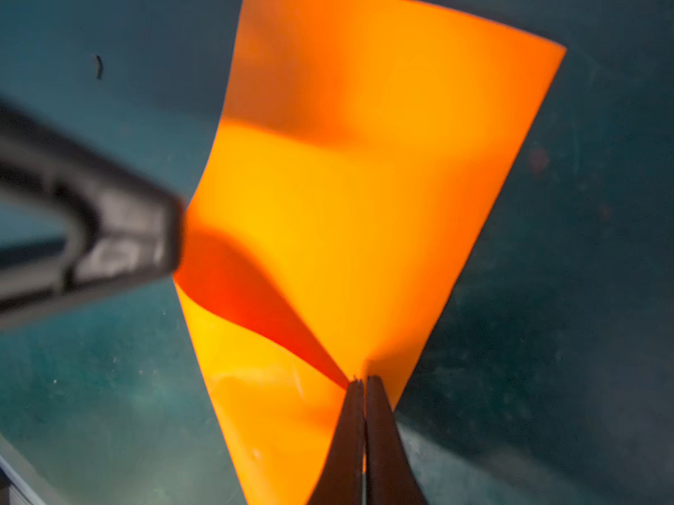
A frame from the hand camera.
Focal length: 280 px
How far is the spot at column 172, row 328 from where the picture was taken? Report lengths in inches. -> The spot at column 172, row 328 sits about 5.8 in away.
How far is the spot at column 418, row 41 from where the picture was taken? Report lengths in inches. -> Roughly 2.9 in.
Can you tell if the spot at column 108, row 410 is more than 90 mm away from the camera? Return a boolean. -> True
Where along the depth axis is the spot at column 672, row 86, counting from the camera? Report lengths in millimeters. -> It's 56 mm away.
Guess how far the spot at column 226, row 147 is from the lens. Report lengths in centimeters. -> I'd say 10.6 cm.
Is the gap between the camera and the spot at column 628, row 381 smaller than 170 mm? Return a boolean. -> True
